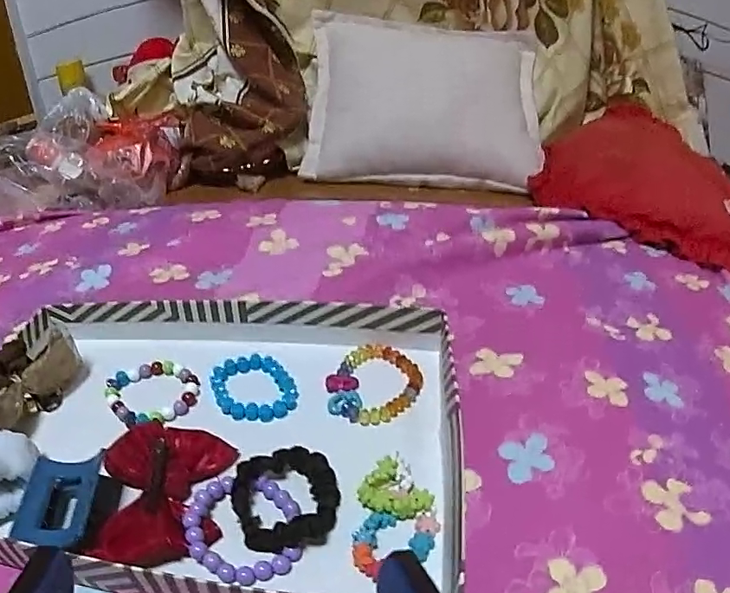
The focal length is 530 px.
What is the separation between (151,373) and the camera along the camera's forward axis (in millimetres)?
362

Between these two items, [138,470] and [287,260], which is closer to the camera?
[138,470]

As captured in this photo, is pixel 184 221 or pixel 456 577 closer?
pixel 456 577

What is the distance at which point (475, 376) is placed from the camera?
373 mm

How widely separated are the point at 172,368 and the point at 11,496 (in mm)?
151

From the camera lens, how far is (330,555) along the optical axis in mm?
242

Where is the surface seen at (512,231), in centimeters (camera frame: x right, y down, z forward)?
(15.1, -7.0, 52.6)

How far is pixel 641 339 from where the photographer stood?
16.61 inches

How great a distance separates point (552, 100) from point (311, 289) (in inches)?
28.64

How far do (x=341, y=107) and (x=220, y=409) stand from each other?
27.14 inches

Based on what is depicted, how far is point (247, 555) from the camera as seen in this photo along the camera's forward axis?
0.239m

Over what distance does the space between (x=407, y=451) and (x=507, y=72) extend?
82.3 centimetres

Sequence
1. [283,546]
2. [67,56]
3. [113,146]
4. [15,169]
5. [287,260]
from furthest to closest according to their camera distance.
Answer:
[67,56]
[113,146]
[15,169]
[287,260]
[283,546]

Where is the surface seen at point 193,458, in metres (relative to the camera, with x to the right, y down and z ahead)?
(-0.097, 0.092, 0.280)

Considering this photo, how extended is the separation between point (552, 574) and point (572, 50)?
92.5cm

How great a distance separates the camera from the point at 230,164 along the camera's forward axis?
2.811ft

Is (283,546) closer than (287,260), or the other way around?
(283,546)

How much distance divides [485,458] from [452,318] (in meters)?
0.155

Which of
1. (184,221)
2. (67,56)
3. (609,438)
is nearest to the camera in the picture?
(609,438)

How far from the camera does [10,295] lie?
503mm

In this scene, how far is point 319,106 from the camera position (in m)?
0.907

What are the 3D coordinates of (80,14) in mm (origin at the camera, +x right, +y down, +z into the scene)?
(-577, -697, 979)

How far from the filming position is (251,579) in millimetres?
223
